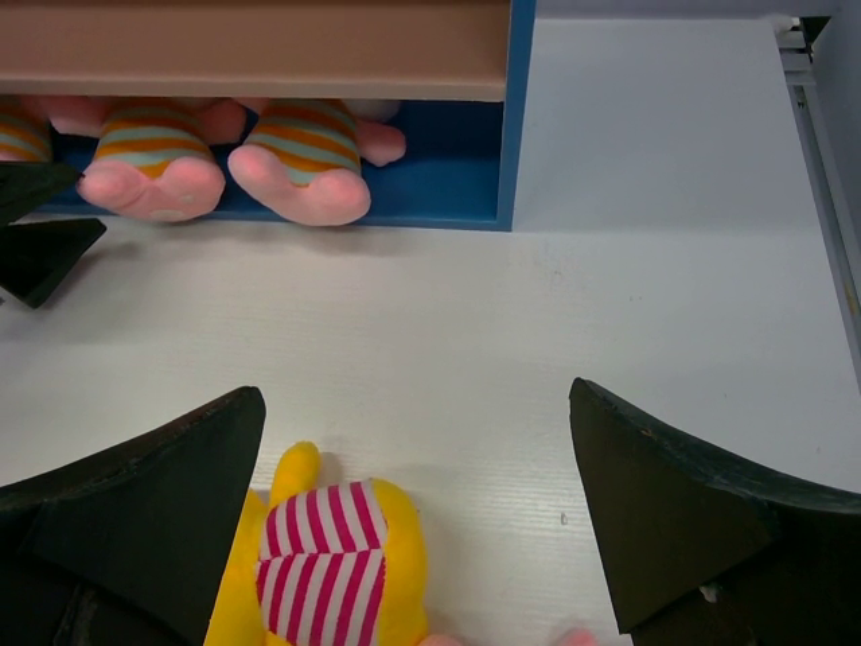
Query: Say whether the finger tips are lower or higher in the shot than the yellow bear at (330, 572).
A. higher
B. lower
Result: A
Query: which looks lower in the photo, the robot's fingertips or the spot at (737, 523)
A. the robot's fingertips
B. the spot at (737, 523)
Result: B
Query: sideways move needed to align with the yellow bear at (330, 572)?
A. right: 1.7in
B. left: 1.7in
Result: B
